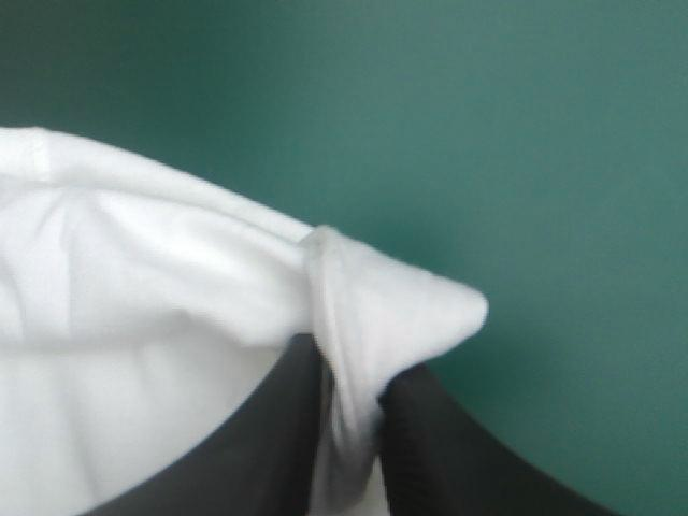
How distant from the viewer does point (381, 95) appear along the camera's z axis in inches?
6.71

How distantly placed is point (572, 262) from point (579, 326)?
1.9cm

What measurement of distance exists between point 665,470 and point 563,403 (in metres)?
0.035

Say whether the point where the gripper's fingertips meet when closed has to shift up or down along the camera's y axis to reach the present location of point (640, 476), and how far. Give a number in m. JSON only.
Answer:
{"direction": "down", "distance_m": 0.041}

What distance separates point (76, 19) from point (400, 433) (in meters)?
0.171

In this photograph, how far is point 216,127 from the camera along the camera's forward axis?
17.5 cm

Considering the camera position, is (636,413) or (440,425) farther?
(636,413)

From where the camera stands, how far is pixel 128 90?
178mm

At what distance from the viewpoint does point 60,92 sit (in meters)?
0.180

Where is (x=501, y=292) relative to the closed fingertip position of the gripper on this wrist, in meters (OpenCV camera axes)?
(0.048, -0.014, 0.043)

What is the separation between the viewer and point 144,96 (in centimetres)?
17.7

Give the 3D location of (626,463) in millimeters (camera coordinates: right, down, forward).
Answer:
(85, 69, 160)

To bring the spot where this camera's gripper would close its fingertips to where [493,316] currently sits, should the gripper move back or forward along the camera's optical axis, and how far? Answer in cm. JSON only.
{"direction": "forward", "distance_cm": 4.3}

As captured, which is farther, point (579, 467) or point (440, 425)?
point (579, 467)

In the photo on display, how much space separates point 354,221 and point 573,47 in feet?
0.283

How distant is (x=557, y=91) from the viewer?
165mm

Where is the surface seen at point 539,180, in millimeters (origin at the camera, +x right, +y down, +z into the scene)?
(61, -16, 165)

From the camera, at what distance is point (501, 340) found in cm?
16.5

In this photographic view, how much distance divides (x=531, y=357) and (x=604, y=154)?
0.216 ft

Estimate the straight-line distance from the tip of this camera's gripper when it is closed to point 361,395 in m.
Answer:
0.017

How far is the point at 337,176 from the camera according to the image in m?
0.171

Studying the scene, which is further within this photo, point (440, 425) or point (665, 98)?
point (665, 98)

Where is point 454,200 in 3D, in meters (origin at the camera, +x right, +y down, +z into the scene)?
(0.035, -0.010, 0.167)

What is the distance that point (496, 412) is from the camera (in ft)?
0.540

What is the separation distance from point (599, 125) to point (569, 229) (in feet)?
0.109
